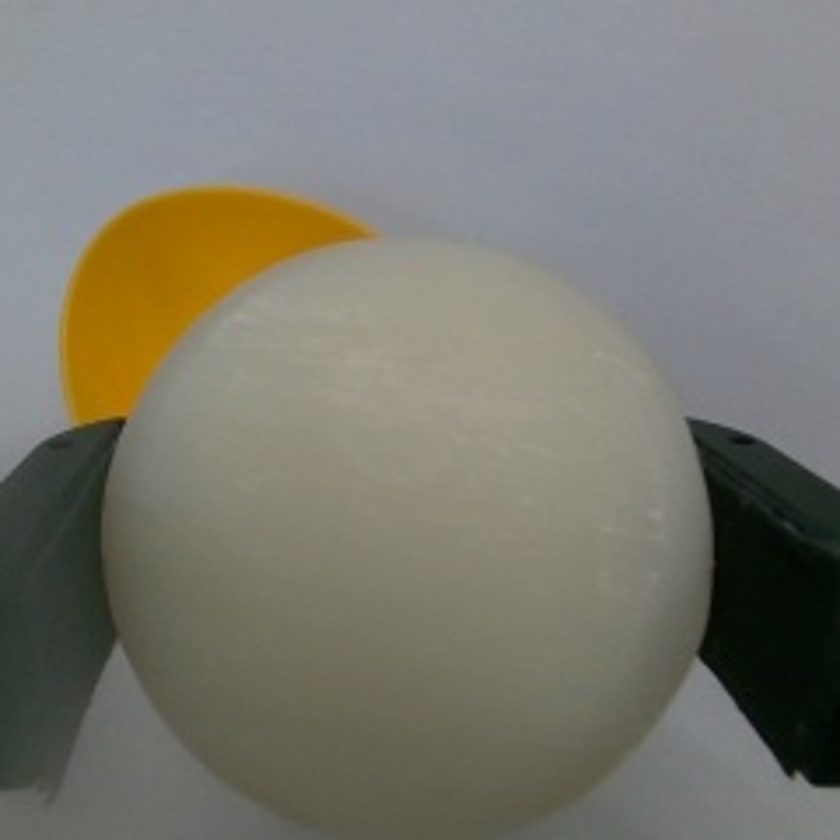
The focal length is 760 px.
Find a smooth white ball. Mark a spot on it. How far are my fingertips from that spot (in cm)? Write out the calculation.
Where the fingertips would meet: pixel (384, 463), depth ≈ 11.2 cm
Smooth white ball: pixel (411, 526), depth ≈ 7.1 cm
Ahead = object depth - fingertip depth = 7.1 - 11.2 = -4.1 cm
Right of the fingertips ≈ -0.1 cm
Down from the fingertips ≈ 0.3 cm
Total distance = √(ahead² + right² + down²) = √((-4.1)² + (-0.1)² + 0.3²) = 4.1 cm
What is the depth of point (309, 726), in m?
0.074
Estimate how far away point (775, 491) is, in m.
0.077
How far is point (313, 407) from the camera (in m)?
0.073
